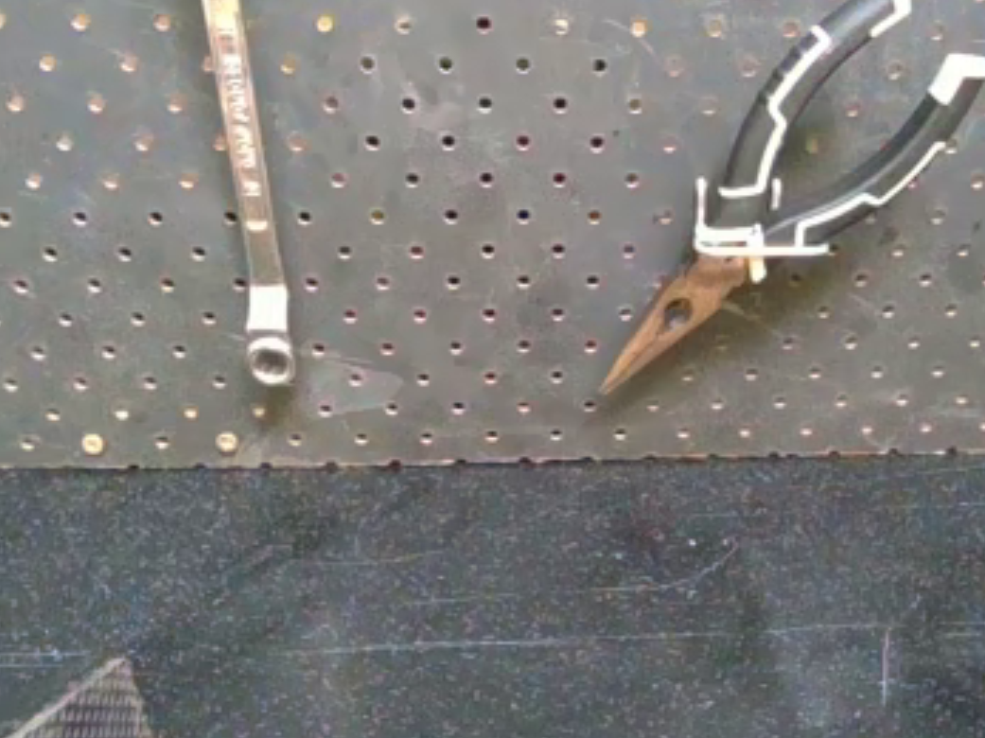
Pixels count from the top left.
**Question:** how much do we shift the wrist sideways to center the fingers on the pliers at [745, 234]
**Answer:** Roughly 0.045 meters to the right.

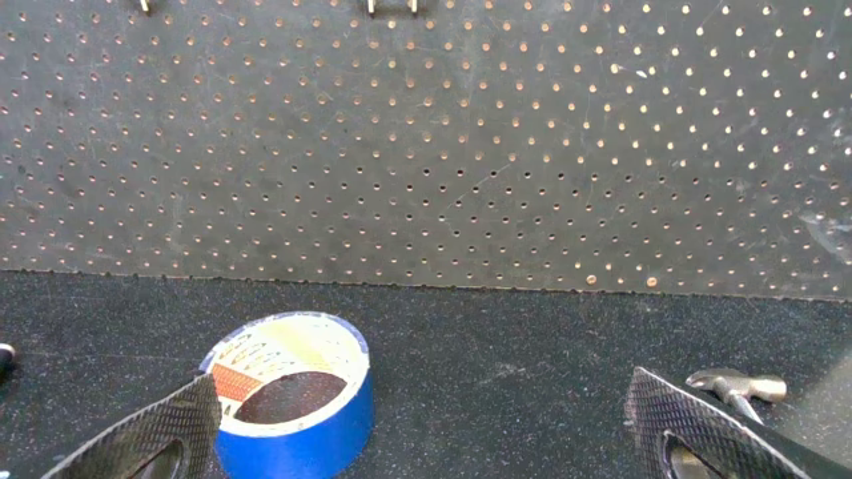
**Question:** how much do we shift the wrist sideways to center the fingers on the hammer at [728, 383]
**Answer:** Roughly 0.196 meters to the right.

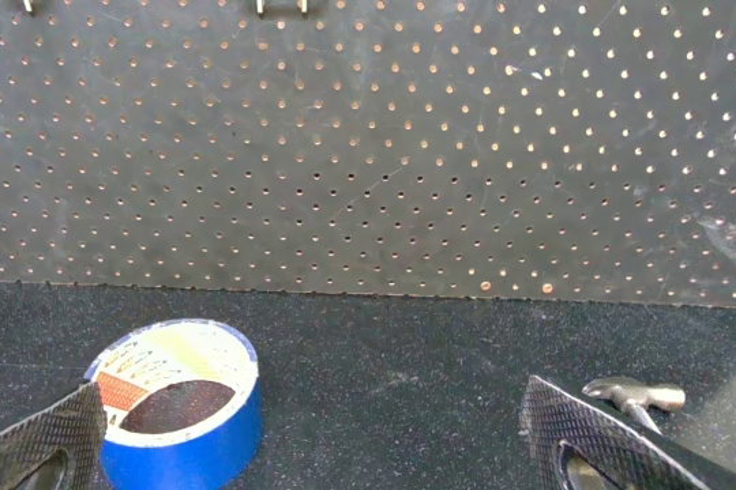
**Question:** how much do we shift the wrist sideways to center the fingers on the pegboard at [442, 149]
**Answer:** Roughly 0.088 meters to the right.

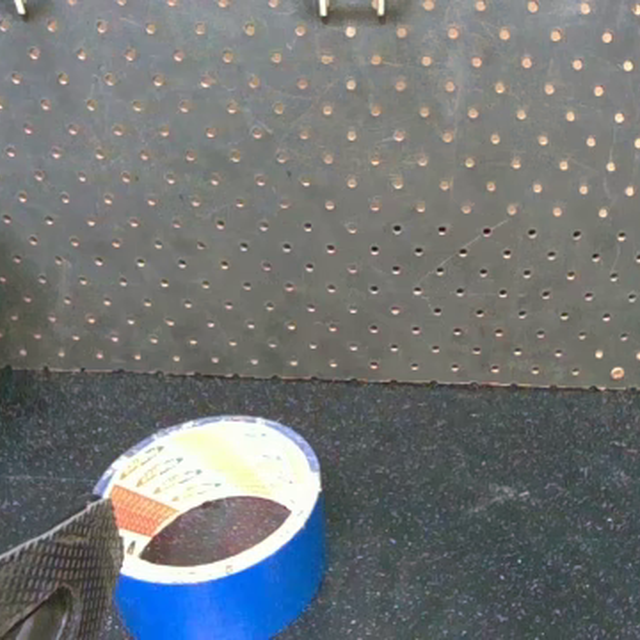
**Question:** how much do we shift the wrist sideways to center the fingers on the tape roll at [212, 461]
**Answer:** Roughly 0.090 meters to the left.

